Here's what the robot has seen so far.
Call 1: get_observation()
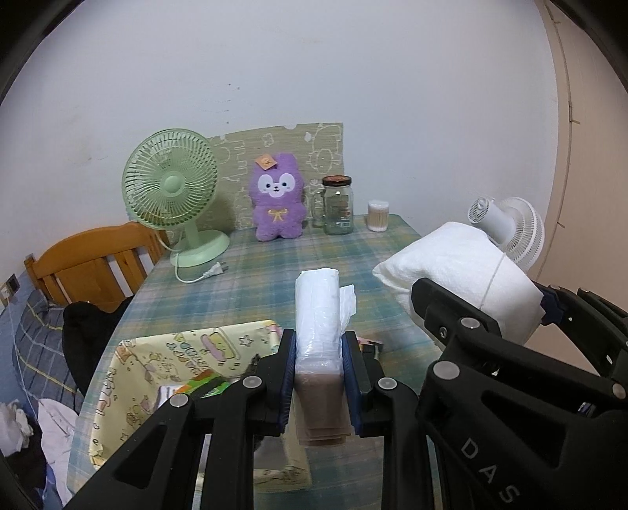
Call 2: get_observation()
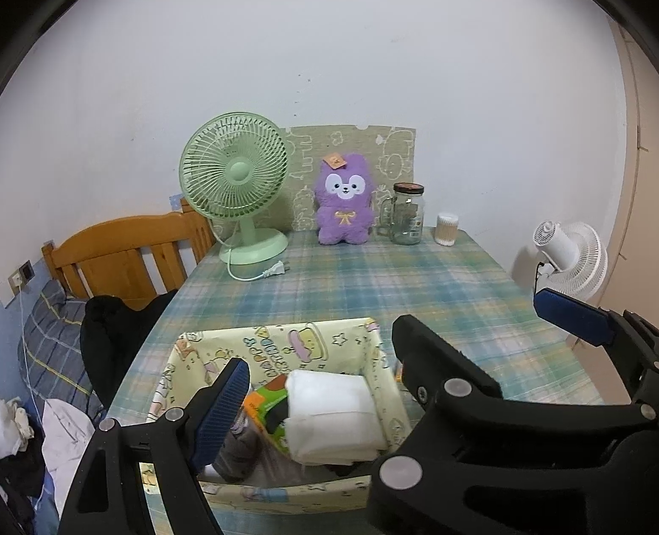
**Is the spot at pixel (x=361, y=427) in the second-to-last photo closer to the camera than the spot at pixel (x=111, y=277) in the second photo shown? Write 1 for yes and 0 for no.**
1

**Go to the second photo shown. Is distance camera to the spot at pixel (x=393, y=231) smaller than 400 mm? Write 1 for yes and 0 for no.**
0

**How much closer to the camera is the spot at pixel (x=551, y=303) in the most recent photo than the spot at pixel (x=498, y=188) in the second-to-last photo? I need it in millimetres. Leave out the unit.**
601

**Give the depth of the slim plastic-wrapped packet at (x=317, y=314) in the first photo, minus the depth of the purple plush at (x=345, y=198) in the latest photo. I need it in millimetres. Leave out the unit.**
-458

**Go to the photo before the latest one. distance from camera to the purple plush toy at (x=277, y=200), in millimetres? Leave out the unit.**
556

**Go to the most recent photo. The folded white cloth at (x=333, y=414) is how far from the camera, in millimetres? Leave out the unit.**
170

